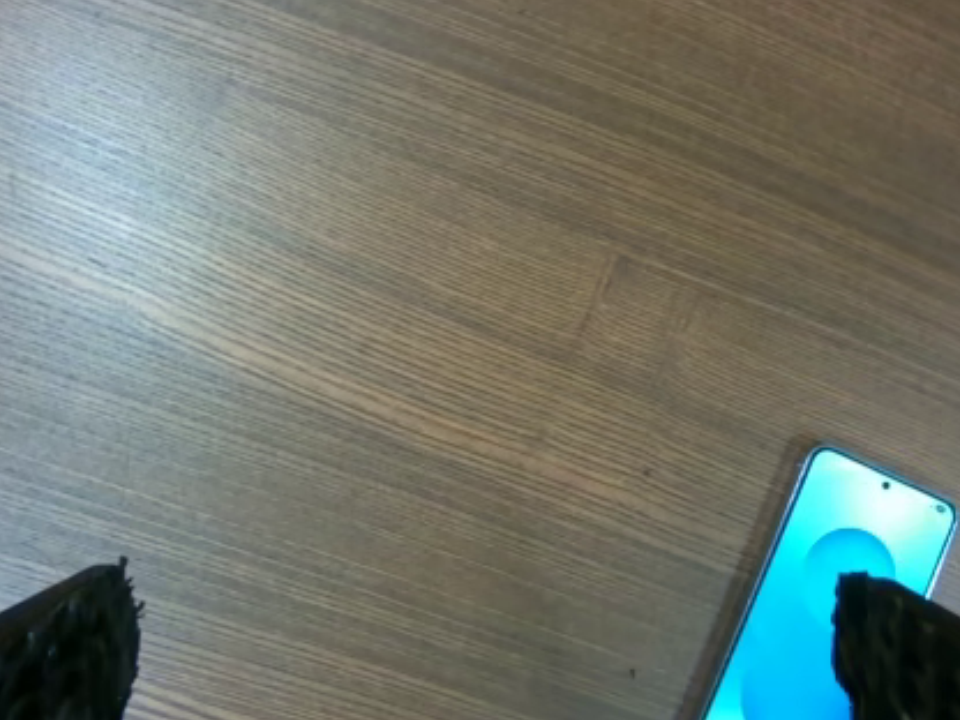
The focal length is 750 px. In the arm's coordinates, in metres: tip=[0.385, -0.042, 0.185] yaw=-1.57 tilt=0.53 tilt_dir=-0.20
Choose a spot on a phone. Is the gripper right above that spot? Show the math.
Phone: at (864, 522)
Where the gripper would land: (437, 464)
Offset right in the picture ≈ 0.174 m
Offset up in the picture ≈ -0.023 m
Picture right, in the arm's axes = (cos(yaw), sin(yaw)) = (cos(-1.57), sin(-1.57)) = (0.001, -1.000)
Picture up, in the arm's axes = (-sin(yaw), cos(yaw)) = (1.000, 0.001)
Move = offset right × picture right + offset up × picture up = 0.174 × (0.001, -1.000) + (-0.023) × (1.000, 0.001) = (-0.023, -0.174) m
Goal = tip + move = (0.385, -0.042) + (-0.023, -0.174) = (0.362, -0.216) m
Distance to move = √((-0.023)² + (-0.174)²) = 0.176 m
Lined up (within 0.02 m)? 0.176 ≥ 0.02, so no
